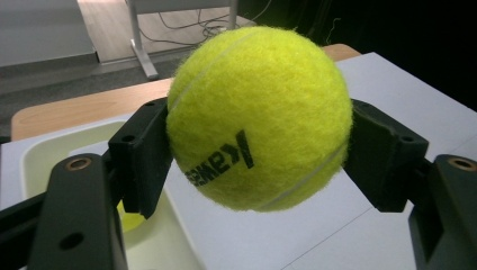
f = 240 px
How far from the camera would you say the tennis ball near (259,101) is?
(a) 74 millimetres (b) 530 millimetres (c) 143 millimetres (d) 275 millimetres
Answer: a
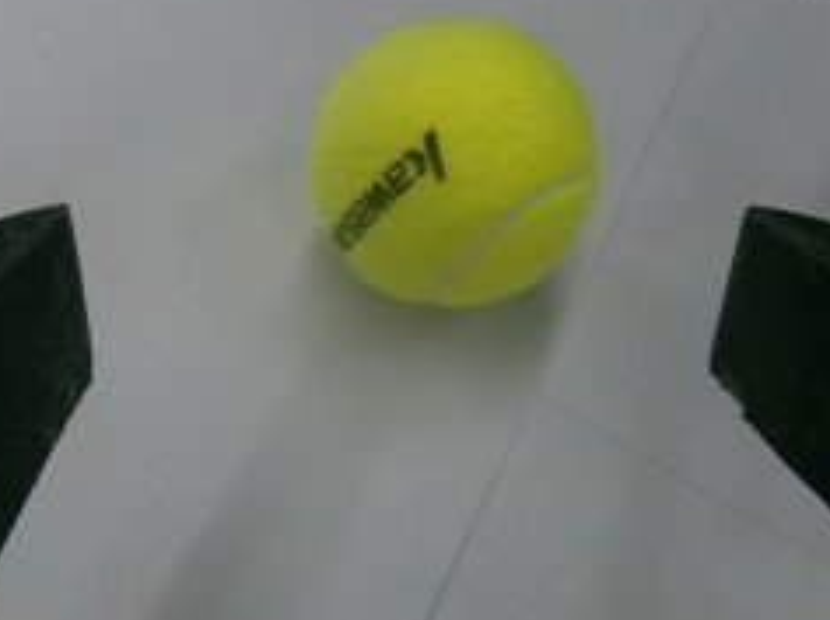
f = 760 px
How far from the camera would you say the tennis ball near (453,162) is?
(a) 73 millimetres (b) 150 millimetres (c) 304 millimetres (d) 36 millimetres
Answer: b
